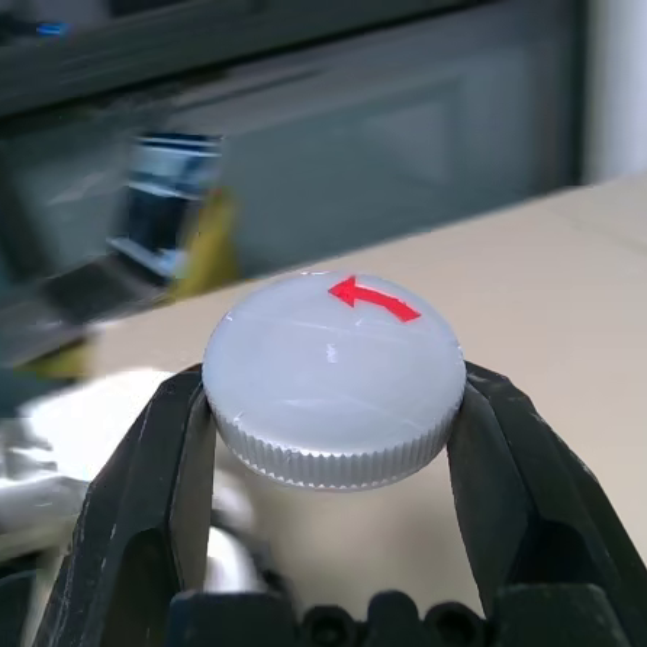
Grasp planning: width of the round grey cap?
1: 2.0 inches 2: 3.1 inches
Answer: 1
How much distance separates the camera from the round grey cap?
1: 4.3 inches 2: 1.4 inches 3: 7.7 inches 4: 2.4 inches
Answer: 1
